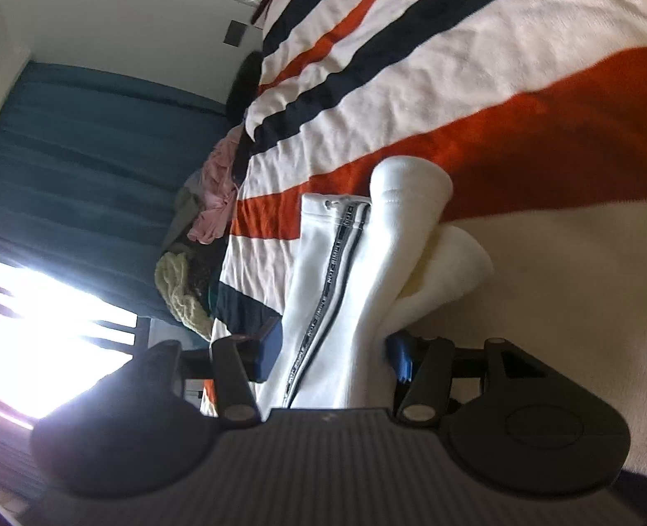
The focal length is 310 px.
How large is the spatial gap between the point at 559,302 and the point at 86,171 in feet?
6.91

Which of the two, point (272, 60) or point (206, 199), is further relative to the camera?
point (206, 199)

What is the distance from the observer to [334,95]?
1.354 feet

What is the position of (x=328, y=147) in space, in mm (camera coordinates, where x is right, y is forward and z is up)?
(6, 396, 157)

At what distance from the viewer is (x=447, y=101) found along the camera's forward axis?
213mm

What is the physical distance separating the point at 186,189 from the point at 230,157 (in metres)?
0.35

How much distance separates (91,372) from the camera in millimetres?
1551

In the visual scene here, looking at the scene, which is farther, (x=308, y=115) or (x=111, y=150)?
(x=111, y=150)

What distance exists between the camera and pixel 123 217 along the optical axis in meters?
1.52

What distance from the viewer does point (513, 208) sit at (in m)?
0.15

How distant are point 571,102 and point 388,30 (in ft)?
0.96

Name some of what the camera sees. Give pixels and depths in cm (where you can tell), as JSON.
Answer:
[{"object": "pink garment", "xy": [214, 202], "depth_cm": 131.9}, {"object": "yellow-green knit", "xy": [180, 284], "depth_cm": 139.1}, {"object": "striped bedspread", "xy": [450, 77], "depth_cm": 21.1}, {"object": "bright window", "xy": [44, 309]}]

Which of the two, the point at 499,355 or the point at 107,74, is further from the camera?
the point at 107,74

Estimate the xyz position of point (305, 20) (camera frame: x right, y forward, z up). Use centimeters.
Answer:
(-4.9, 59.1, 60.2)

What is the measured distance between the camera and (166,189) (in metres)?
1.66

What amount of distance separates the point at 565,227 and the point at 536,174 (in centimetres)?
3.7

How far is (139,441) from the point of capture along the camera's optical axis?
0.04 m

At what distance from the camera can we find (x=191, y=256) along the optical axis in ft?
4.67
